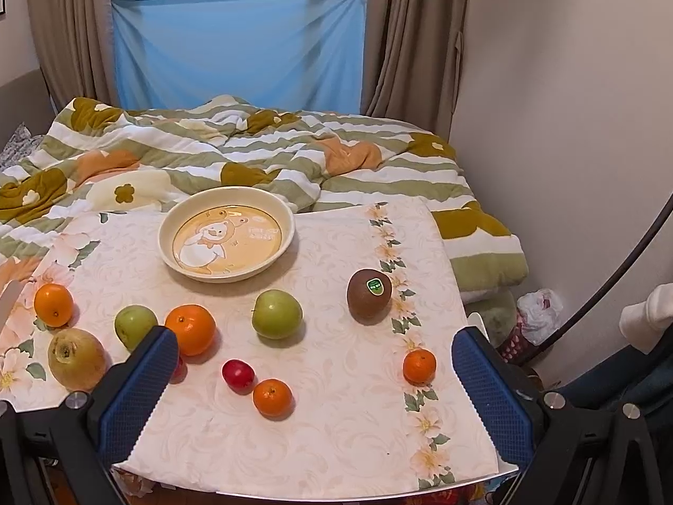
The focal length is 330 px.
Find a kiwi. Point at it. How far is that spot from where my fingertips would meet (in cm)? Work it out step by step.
Where the fingertips would meet: pixel (316, 327), depth ≈ 12.9 cm
Kiwi: pixel (369, 296), depth ≈ 36.3 cm
Ahead = object depth − fingertip depth = 36.3 − 12.9 = 23.4 cm
Right of the fingertips ≈ 6.2 cm
Down from the fingertips ≈ 3.0 cm
Total distance = √(ahead² + right² + down²) = √(23.4² + 6.2² + 3.0²) = 24.4 cm
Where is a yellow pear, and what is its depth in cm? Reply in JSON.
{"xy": [76, 359], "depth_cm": 25.2}
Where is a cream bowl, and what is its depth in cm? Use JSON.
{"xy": [226, 240], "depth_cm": 46.8}
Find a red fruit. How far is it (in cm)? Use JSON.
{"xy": [238, 374], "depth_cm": 29.6}
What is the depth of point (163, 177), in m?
0.873
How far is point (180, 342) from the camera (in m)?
0.306
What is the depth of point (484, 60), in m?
1.011
